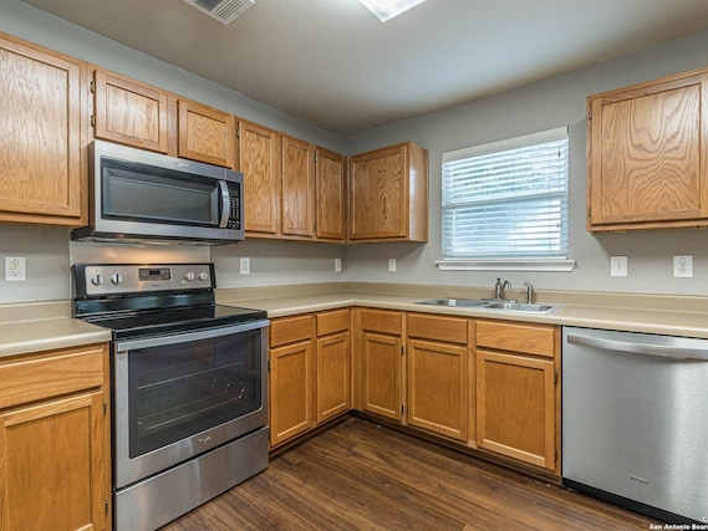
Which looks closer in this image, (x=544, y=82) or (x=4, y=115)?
(x=4, y=115)

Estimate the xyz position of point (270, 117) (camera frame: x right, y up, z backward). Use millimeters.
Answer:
(-687, 1220, -3087)

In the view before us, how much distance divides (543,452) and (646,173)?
1623mm

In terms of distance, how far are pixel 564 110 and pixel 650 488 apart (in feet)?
7.38

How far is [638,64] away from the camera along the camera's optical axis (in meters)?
2.26

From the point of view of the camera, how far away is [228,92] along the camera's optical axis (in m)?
2.78

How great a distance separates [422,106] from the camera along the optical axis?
3054mm

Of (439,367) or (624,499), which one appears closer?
(624,499)

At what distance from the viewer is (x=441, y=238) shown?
3150 mm

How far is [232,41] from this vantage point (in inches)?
85.2

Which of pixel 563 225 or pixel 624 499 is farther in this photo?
pixel 563 225

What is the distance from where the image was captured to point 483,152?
290cm

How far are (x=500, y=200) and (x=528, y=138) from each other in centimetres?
47

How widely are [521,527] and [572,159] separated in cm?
219

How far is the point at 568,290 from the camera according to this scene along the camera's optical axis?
8.27 feet

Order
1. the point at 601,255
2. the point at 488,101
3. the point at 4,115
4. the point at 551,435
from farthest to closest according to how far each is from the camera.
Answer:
the point at 488,101 > the point at 601,255 > the point at 551,435 > the point at 4,115

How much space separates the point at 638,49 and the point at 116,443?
3.48 meters

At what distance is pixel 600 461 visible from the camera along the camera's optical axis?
1.89 metres

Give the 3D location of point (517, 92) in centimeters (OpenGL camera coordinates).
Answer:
(120, 127, -273)

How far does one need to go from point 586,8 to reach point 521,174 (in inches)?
42.3

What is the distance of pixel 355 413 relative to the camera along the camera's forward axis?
9.80 feet

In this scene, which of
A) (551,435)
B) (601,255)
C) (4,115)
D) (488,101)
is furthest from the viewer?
(488,101)

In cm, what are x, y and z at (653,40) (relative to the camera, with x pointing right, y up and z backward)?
(173, 130, -214)
